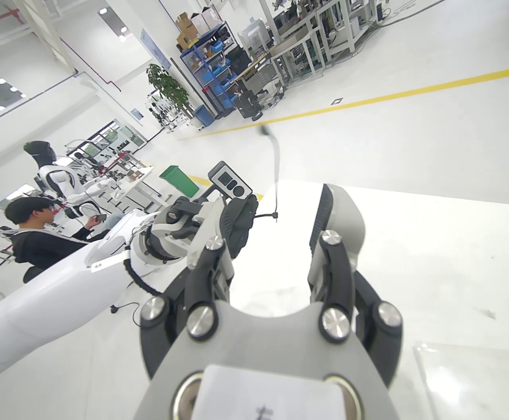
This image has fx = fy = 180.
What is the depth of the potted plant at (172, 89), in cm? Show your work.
Real size ~ 49.9 cm
Endpoints: (165, 97), (178, 83)
Size in the image = sqrt((178 - 165)**2 + (97 - 83)**2) = 19 px
Depth = focal length * real size / size in the image = 180 * 49.9 / 19 = 472.7 cm
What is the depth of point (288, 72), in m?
3.614
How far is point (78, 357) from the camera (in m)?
1.564
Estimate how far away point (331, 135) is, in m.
1.872
